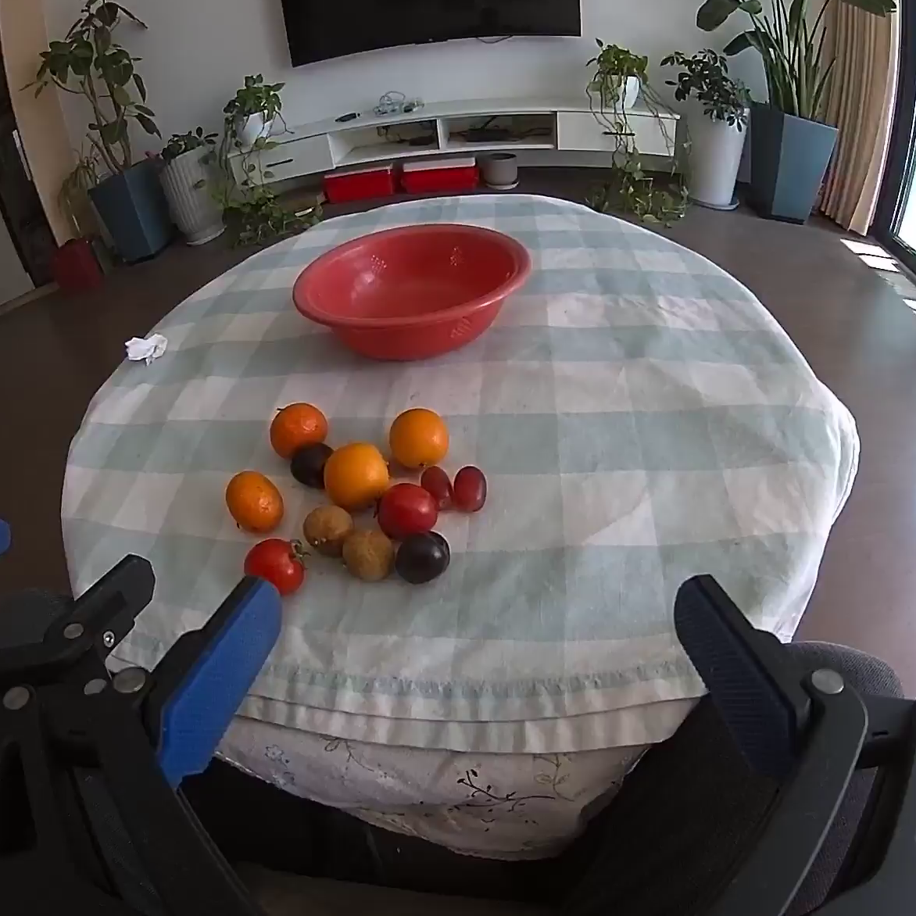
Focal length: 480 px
Answer with the object that is smaller in real life, the orange fruit at pixel (x=355, y=477) or the dark fruit at pixel (x=424, y=554). the dark fruit
With respect to the picture, does the orange fruit at pixel (x=355, y=477) head down or up to reach the red bowl at pixel (x=420, y=289)? up
Moving the red bowl at pixel (x=420, y=289) toward the dark fruit at pixel (x=424, y=554): up or down, as seen in the picture? down
Up or down in the image: which way must the tomato at pixel (x=277, y=561) move to reach the red bowl at pixel (x=420, y=289)? up
If the robot picked up the tomato at pixel (x=277, y=561) and set it down at the red bowl at pixel (x=420, y=289), would the object move farther from the camera or closer to the camera? farther
Against the red bowl at pixel (x=420, y=289), is the orange fruit at pixel (x=355, y=477) nearer to or farther from the camera? Reply closer or farther. closer
Which way, right or left, should the tomato at pixel (x=277, y=561) be shifted to be centred horizontally in the image? right
If the tomato at pixel (x=277, y=561) were picked up and set down at the dark fruit at pixel (x=424, y=554), which way would it have moved across the image: left or right? right
